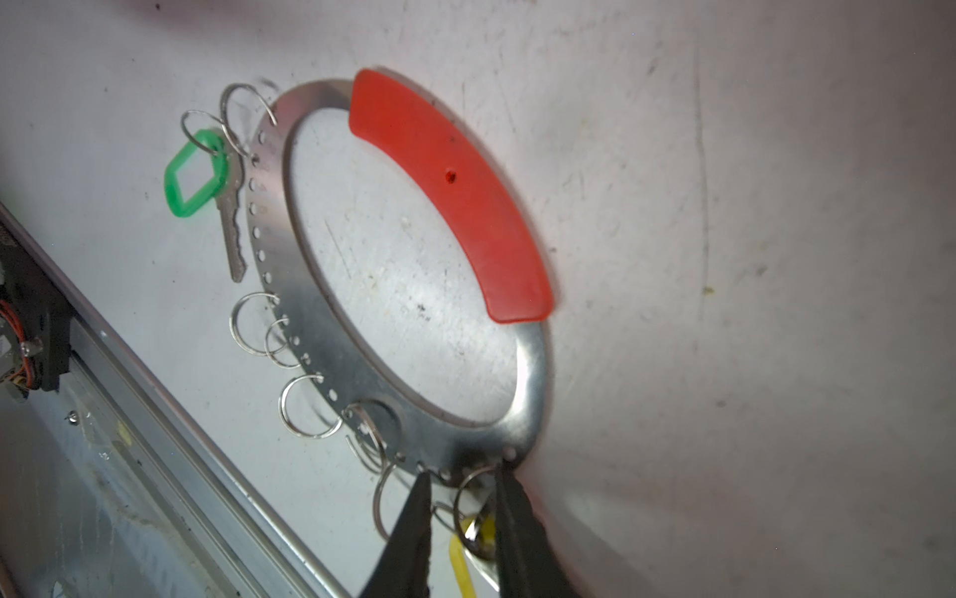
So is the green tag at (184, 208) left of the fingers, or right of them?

Left.

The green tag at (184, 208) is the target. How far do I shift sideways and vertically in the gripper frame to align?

Left 11.8 centimetres, up 5.4 centimetres.

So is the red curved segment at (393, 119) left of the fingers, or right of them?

Left.

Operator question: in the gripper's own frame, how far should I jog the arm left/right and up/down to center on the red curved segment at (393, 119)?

Left 1.7 centimetres, up 8.7 centimetres.

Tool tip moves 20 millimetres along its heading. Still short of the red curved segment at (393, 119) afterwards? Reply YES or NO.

YES.

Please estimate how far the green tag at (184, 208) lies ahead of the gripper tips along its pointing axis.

8.8 centimetres.

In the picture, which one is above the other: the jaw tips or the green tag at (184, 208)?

The green tag at (184, 208).

